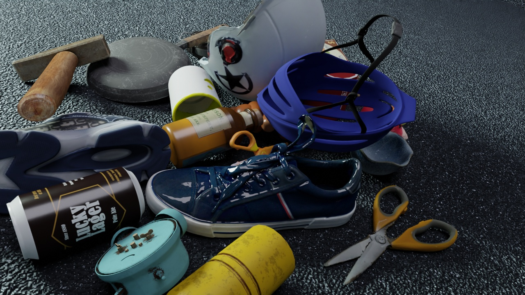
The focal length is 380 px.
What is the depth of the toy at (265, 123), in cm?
67.0
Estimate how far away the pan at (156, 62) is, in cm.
77.5
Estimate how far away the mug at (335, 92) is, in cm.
76.6
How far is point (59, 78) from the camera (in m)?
0.544
